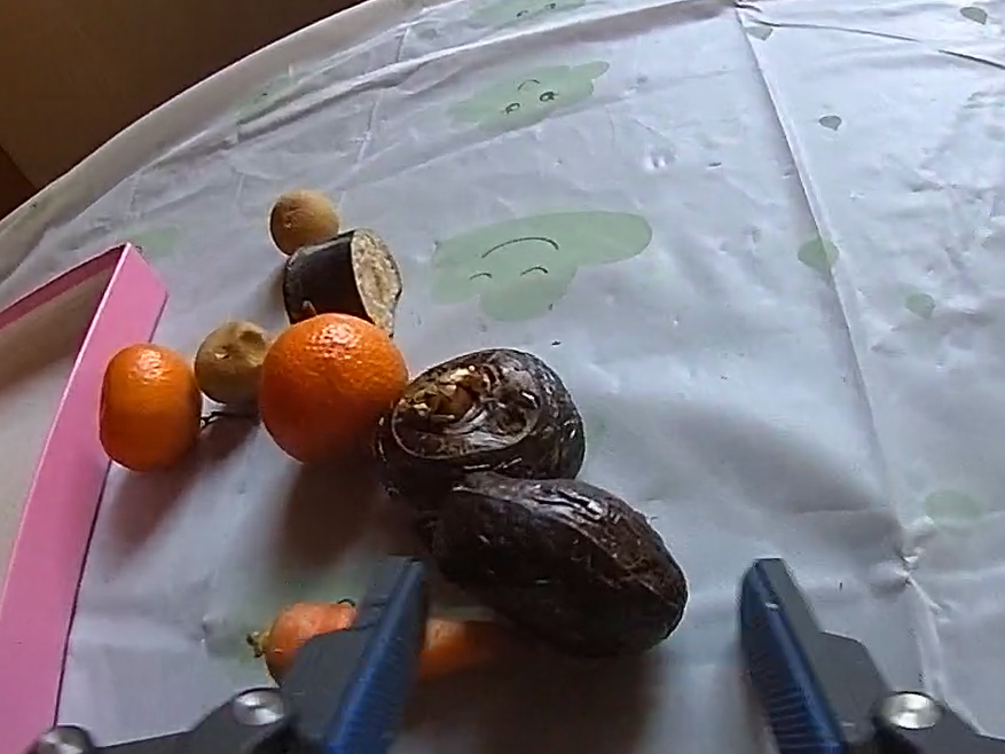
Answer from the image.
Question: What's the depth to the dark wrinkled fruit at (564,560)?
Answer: Depth: 10.8 cm.

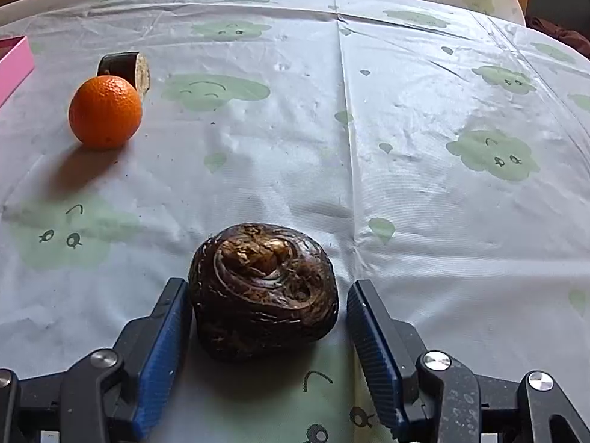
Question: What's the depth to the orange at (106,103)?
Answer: Depth: 16.3 cm.

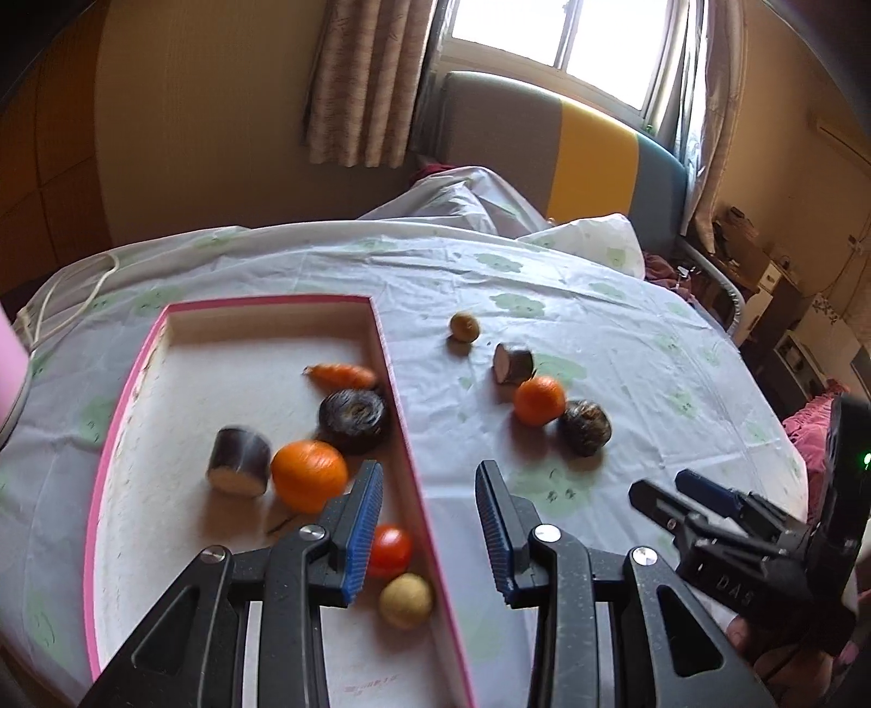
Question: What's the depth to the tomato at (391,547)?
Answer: Depth: 14.5 cm.

